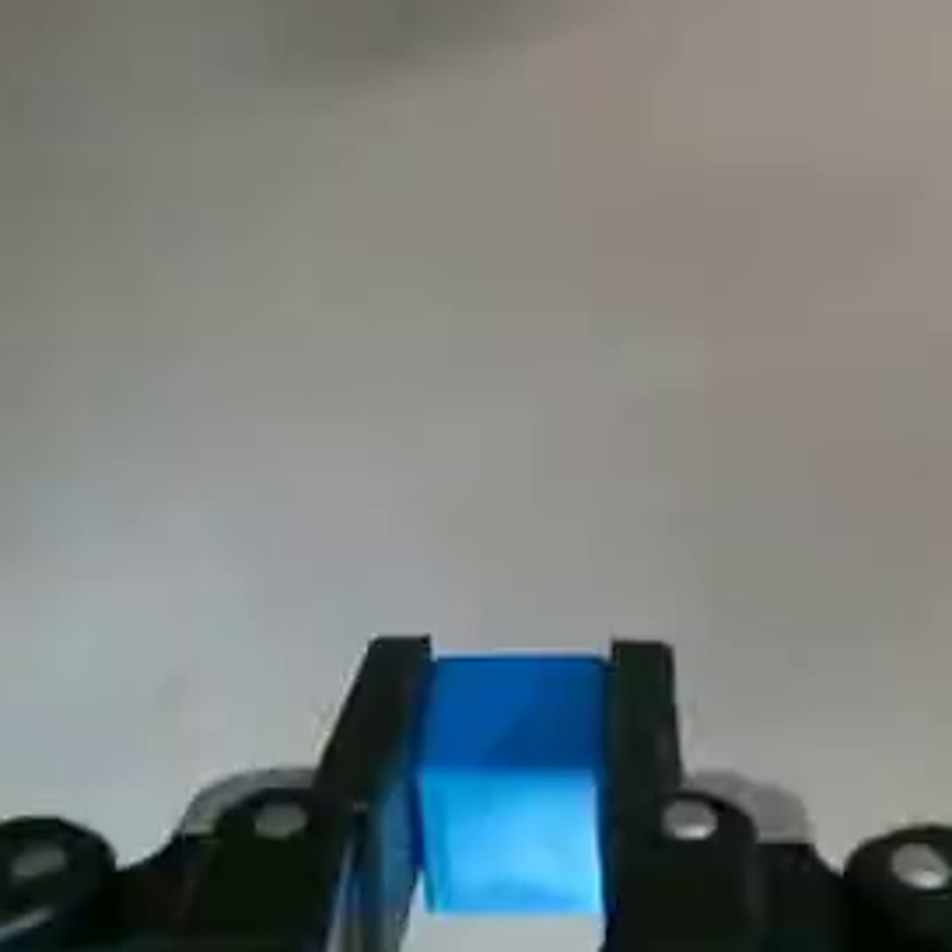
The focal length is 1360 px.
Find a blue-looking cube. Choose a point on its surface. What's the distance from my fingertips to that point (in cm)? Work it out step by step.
Where the fingertips would meet: pixel (525, 715), depth ≈ 15.6 cm
Blue-looking cube: pixel (509, 726), depth ≈ 13.8 cm
Ahead = object depth − fingertip depth = 13.8 − 15.6 = -1.8 cm
Right of the fingertips ≈ -0.1 cm
Down from the fingertips ≈ -0.5 cm
Total distance = √(ahead² + right² + down²) = √((-1.8)² + (-0.1)² + (-0.5)²) = 1.9 cm
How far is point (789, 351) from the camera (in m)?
0.252
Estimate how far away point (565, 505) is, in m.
0.250
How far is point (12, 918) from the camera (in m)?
0.097
